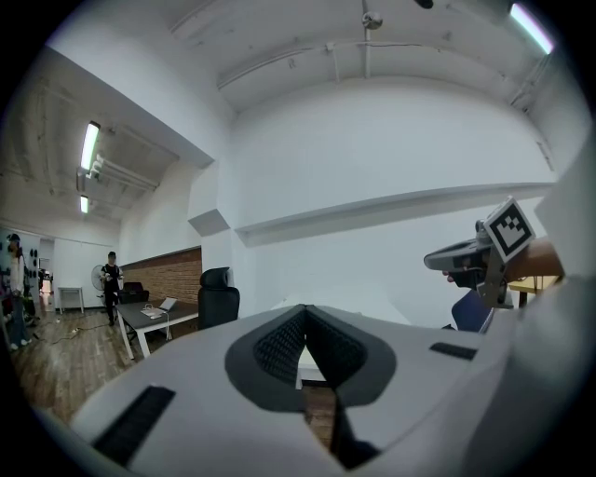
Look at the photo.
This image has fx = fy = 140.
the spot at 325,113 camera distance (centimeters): 102.5
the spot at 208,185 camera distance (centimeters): 103.9
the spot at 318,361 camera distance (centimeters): 8.7
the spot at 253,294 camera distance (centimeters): 114.4
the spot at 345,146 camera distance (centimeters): 92.7
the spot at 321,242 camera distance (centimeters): 104.8
